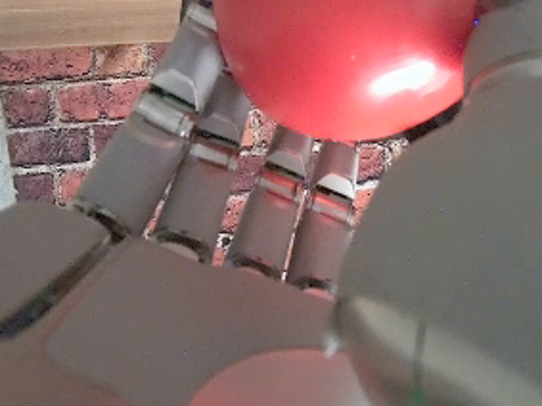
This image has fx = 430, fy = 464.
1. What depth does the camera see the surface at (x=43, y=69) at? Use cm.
Estimated at 75.2 cm.
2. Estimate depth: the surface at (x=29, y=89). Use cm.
The depth is 75.9 cm.
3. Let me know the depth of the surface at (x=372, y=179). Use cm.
73.6 cm, roughly.
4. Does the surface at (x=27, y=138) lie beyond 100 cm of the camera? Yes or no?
no
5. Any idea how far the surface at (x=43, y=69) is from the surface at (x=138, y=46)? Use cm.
Estimated: 17.3 cm.
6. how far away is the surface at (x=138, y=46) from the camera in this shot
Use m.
I'd say 0.743 m.
